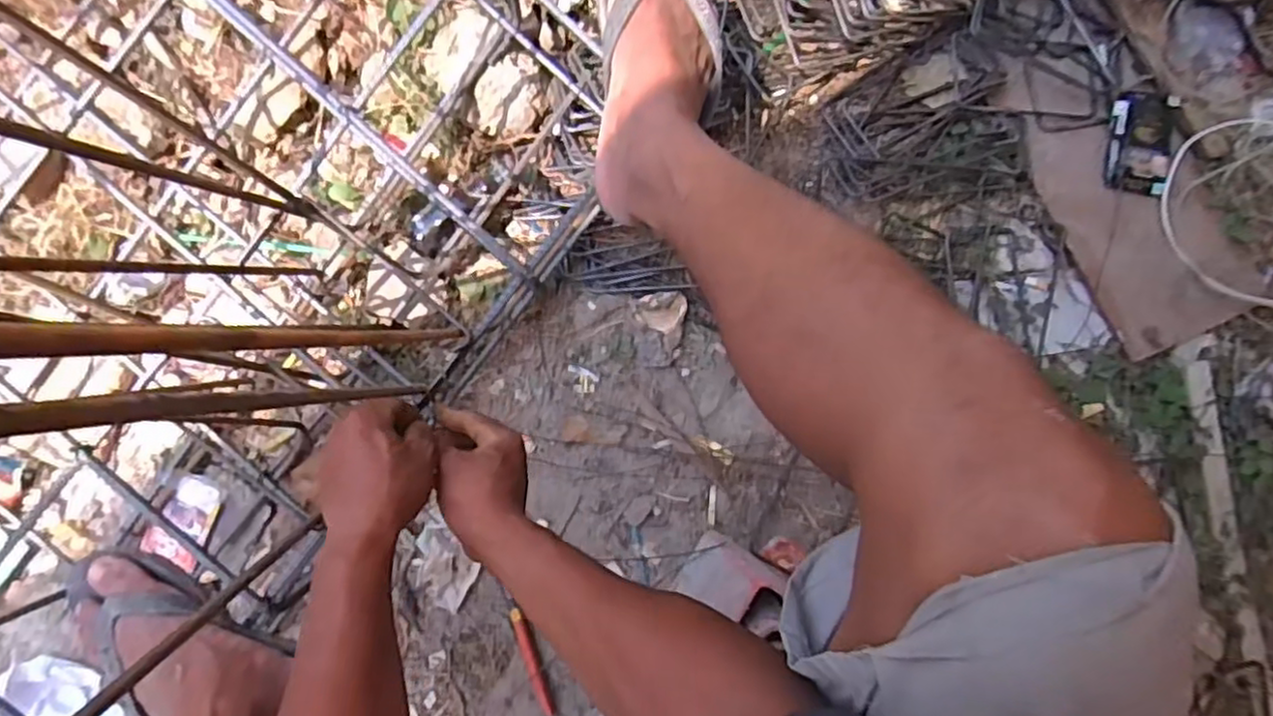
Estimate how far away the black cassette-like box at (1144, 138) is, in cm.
84.3
